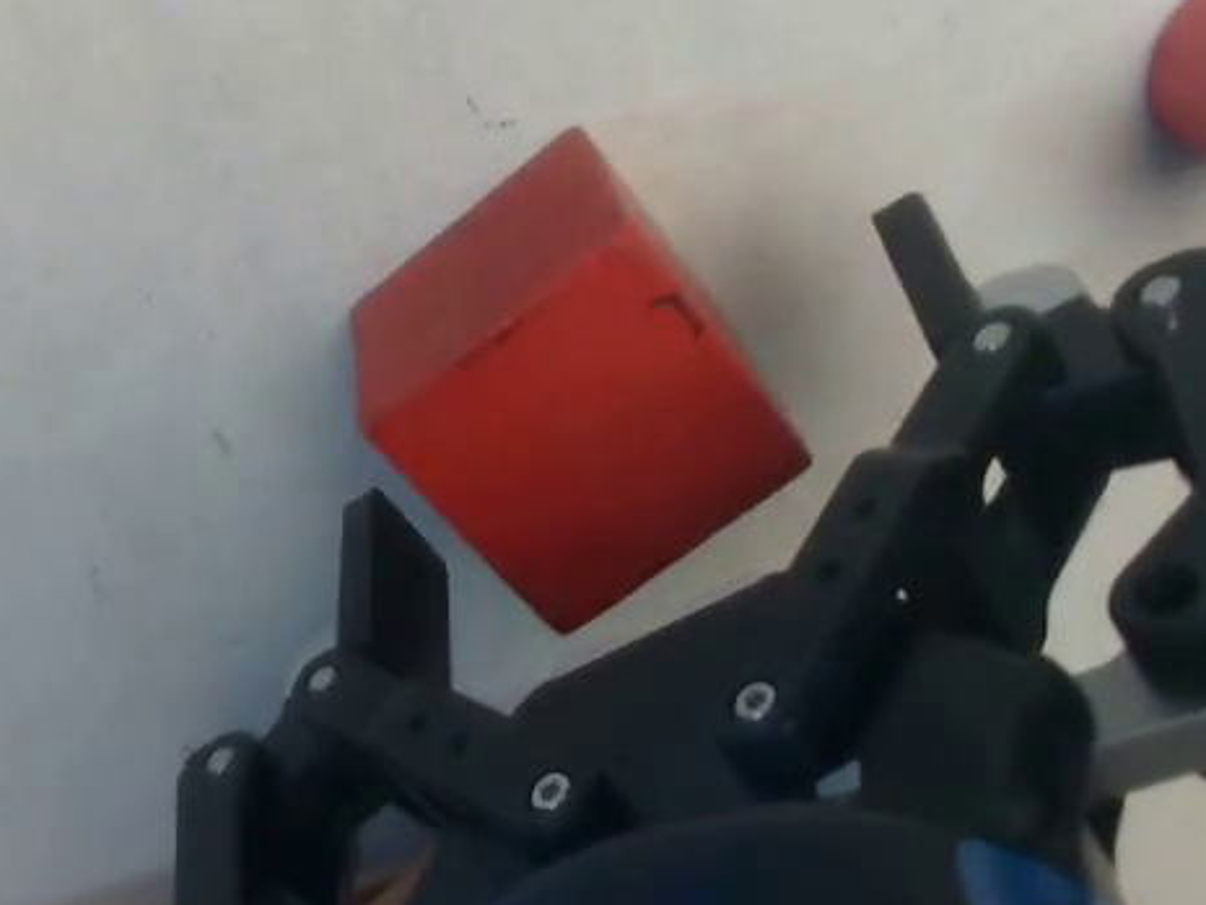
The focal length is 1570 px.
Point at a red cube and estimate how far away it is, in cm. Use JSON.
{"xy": [558, 385], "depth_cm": 22.1}
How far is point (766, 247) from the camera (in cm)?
26.8
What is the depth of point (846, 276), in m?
0.273
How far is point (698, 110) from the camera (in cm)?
25.5
